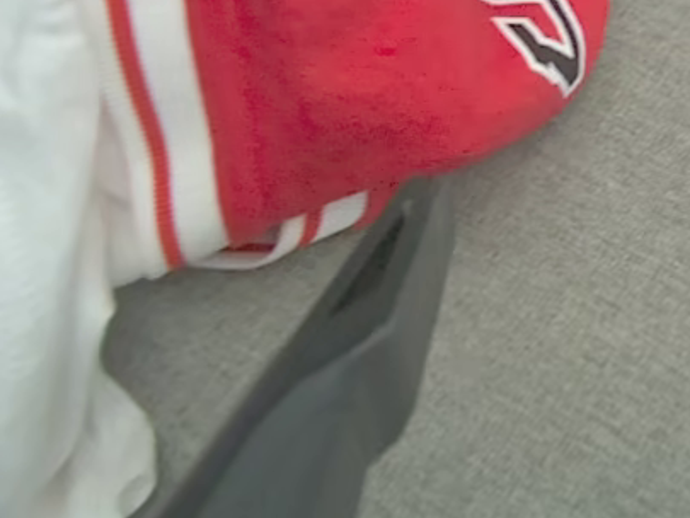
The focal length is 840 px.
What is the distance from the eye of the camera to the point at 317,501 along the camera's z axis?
7.8 centimetres

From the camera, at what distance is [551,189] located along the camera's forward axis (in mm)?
201

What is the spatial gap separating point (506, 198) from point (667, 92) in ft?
0.177

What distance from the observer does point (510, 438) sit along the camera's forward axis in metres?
0.180

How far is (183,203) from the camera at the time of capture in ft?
0.577

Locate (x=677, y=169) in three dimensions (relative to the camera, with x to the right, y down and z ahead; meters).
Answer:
(0.082, -0.021, 0.198)

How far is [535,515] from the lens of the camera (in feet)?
0.569

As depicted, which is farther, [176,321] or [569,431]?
[176,321]

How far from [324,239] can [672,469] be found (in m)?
0.093

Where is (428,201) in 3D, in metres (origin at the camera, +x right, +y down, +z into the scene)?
(0.010, -0.007, 0.102)

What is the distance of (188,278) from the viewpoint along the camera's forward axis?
21.0cm

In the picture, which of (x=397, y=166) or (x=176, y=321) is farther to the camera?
(x=176, y=321)

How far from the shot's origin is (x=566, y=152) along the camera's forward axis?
0.673 ft

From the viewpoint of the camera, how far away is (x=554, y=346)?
185 millimetres

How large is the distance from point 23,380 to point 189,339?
0.141ft

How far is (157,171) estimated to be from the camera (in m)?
0.173

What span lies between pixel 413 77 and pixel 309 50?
2.1cm

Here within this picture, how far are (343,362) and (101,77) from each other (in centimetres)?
10.1

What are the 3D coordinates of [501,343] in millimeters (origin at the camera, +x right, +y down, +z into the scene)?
(34, 19, 188)

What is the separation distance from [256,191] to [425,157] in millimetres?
34

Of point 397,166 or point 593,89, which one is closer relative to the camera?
point 397,166
